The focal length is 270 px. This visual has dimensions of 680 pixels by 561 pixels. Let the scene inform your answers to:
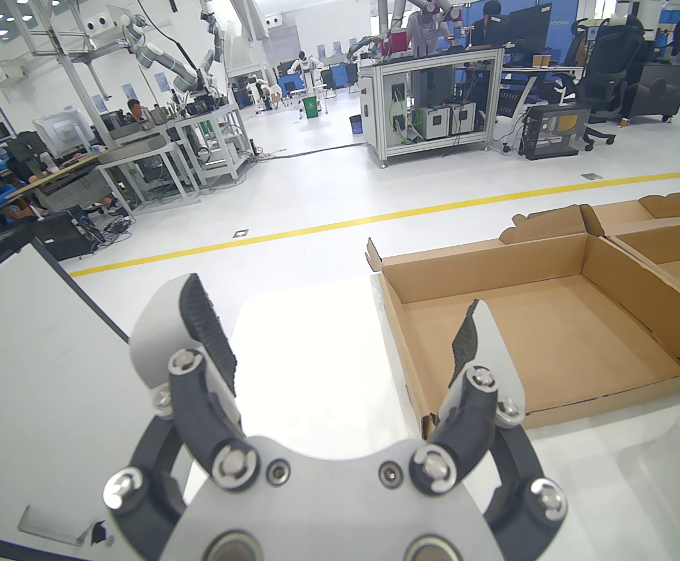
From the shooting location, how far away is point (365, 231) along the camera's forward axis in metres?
1.980

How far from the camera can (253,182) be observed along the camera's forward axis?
328.2cm

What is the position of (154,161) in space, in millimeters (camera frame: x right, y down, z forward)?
(-2516, -1621, 3479)

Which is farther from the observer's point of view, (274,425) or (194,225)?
(194,225)

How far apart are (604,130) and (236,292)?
13.760ft

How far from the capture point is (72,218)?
231.3cm

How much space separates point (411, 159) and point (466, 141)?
1.898ft

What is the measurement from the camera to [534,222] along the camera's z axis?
51.0 centimetres

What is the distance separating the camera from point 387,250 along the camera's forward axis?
69.12 inches

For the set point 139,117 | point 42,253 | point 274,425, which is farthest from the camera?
point 139,117

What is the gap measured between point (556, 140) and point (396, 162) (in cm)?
151.9

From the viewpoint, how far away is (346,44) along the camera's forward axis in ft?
18.396

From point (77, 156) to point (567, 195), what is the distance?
4.841 metres

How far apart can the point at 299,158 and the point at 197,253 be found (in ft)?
7.453

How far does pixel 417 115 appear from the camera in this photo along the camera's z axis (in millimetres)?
2852

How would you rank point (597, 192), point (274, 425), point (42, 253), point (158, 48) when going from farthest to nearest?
point (158, 48)
point (597, 192)
point (42, 253)
point (274, 425)

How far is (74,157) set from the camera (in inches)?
109.70

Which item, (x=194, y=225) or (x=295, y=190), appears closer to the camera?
(x=194, y=225)

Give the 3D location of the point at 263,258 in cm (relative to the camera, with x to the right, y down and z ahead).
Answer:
(-55.8, -16.1, 192.3)

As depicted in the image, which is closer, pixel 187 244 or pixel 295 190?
pixel 187 244

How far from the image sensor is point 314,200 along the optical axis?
100.99 inches

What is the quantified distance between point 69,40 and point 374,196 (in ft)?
13.623

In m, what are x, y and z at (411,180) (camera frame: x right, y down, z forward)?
(0.677, -0.948, 2.551)
